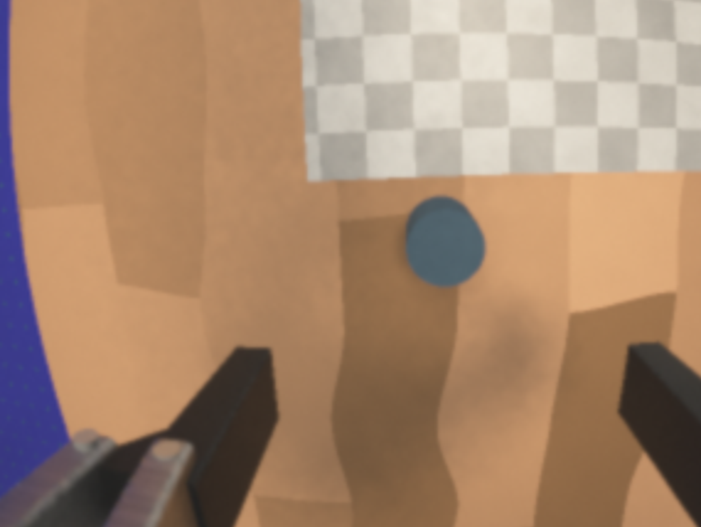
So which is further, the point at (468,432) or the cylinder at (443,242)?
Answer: point at (468,432)
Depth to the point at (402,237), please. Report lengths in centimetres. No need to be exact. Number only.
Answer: 23
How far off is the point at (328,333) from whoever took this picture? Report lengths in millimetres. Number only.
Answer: 247
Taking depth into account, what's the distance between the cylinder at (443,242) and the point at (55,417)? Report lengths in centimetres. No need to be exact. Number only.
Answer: 115
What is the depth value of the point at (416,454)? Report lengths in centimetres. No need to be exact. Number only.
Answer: 26
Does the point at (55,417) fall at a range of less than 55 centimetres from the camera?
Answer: No
